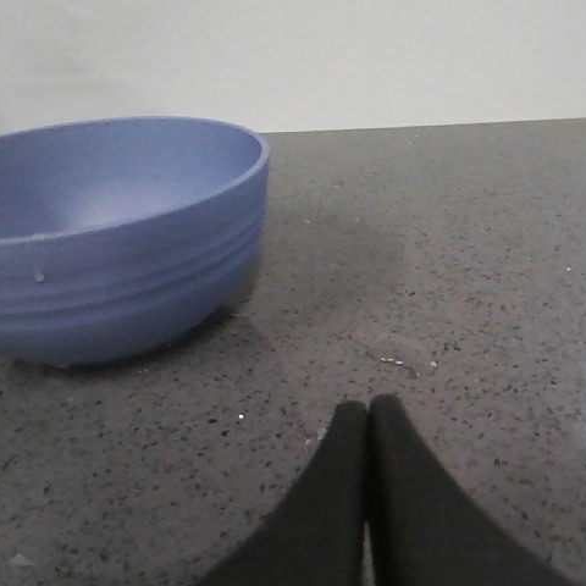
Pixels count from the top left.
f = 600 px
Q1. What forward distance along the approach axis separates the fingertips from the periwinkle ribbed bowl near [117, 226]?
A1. 7.7 centimetres

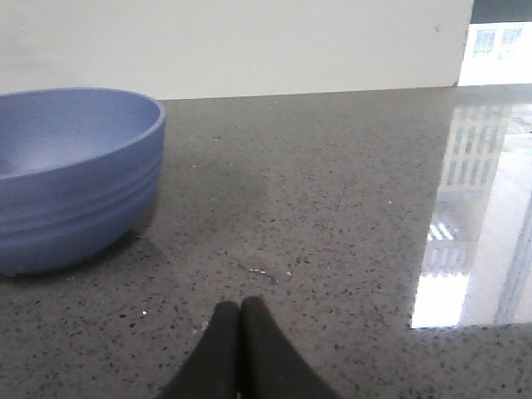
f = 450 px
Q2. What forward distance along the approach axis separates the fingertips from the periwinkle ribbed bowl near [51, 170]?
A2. 7.6 centimetres

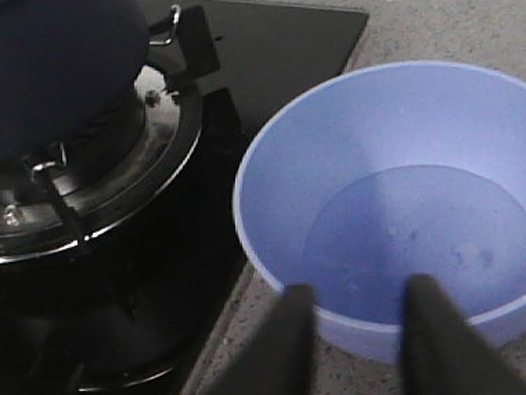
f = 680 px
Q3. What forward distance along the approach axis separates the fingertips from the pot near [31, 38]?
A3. 18.9 centimetres

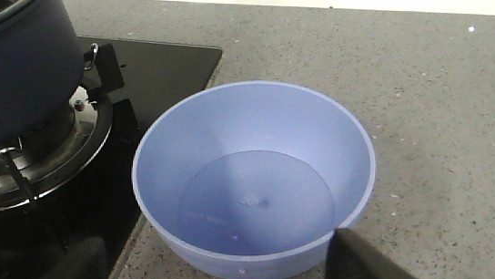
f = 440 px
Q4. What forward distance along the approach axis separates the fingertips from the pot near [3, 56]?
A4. 18.8 centimetres

